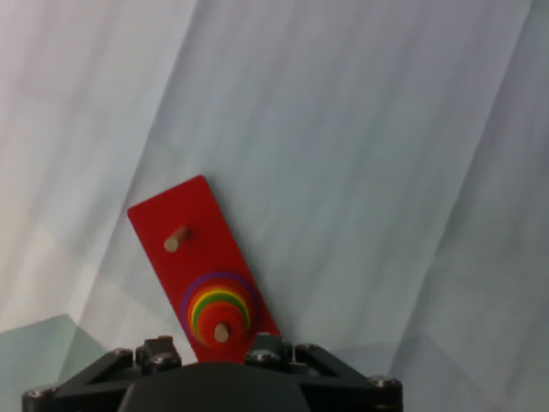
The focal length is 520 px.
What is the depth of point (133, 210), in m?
0.352
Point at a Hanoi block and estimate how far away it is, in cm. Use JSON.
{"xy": [212, 317], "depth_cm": 30.7}
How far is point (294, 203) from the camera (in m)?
0.364
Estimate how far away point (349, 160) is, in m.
0.363
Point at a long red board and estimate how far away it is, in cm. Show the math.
Pixel: (195, 207)
Opposite edges: (166, 294), (241, 257)
Apparent size = sqrt((241 - 166)**2 + (294 - 257)**2) = 84 px
Physical size ~ 5.7 cm
Distance from the camera = focal length * physical size / apparent size = 520 * 5.7 / 84 = 35.3 cm
